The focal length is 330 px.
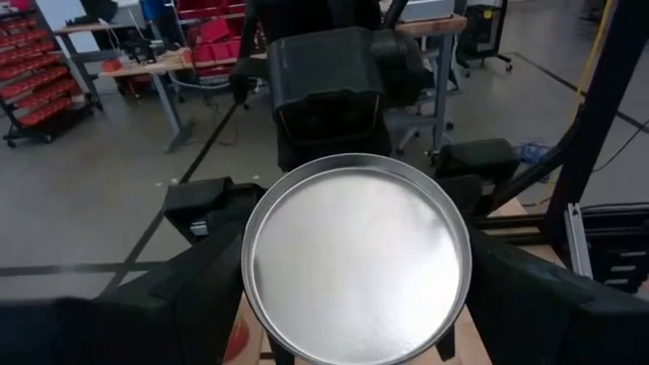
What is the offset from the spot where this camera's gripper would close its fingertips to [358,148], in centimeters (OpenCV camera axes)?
(0.6, -3.8, 5.9)

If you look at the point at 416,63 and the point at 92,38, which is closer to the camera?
the point at 416,63

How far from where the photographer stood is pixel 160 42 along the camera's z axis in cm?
291.1

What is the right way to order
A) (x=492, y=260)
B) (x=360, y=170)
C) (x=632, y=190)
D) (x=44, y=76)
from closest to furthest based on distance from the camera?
(x=492, y=260)
(x=360, y=170)
(x=632, y=190)
(x=44, y=76)

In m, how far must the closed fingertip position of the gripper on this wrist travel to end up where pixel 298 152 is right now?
0.070

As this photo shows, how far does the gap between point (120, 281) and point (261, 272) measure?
2.220 metres

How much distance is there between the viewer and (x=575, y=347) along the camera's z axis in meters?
0.061

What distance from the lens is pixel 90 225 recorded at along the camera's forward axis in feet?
7.782

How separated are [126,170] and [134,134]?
0.878 metres

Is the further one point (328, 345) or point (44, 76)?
point (44, 76)

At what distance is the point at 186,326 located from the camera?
0.208 ft

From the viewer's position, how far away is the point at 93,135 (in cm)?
374.1

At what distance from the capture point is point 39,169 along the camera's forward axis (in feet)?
10.387

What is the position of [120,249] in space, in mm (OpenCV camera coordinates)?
(-1345, 417, 2121)

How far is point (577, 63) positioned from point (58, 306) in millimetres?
5310

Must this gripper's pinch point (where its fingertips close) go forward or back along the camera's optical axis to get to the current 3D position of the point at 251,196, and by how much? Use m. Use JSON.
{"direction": "forward", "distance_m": 0.054}

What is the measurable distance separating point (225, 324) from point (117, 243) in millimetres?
2524

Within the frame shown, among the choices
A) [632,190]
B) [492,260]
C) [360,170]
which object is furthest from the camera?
[632,190]

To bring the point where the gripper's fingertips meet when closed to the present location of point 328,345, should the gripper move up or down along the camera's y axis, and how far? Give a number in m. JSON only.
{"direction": "down", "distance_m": 0.023}

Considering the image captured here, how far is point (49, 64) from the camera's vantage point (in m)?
3.981

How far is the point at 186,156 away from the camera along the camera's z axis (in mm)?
3109

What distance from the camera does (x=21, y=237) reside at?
2.327 m

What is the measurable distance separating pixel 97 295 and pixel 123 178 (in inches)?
53.41

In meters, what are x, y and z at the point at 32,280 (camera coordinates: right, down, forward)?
(-1.788, 0.575, 1.978)

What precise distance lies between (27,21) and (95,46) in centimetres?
63.3

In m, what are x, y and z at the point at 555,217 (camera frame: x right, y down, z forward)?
(0.445, 0.061, 0.634)

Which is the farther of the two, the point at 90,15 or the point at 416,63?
the point at 90,15
